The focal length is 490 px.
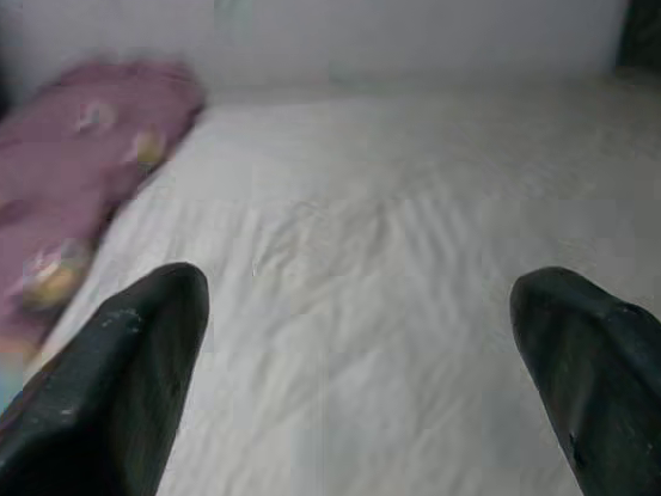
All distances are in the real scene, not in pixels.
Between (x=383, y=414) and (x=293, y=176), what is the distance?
54.8 cm

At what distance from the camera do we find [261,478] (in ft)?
1.186

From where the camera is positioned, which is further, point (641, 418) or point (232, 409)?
point (232, 409)

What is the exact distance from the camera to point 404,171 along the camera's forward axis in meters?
0.873

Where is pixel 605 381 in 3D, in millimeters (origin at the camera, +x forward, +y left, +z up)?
(70, -40, -19)

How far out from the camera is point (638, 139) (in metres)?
0.974

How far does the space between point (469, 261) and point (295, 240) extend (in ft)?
0.761

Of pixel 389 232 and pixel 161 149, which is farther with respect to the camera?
pixel 161 149

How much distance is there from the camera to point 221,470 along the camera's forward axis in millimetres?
369

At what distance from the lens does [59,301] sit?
0.564 metres

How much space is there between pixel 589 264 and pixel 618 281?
0.138 feet

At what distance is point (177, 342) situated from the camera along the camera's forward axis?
85 mm

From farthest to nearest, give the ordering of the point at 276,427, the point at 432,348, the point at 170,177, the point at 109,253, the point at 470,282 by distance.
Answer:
1. the point at 170,177
2. the point at 109,253
3. the point at 470,282
4. the point at 432,348
5. the point at 276,427

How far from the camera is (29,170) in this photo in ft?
2.923

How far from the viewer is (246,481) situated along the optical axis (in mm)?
361

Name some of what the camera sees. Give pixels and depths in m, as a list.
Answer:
- pink blanket [55, 149]: 0.965 m

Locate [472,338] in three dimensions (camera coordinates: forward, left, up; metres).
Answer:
(0.483, -0.141, -0.091)

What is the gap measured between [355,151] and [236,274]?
459mm
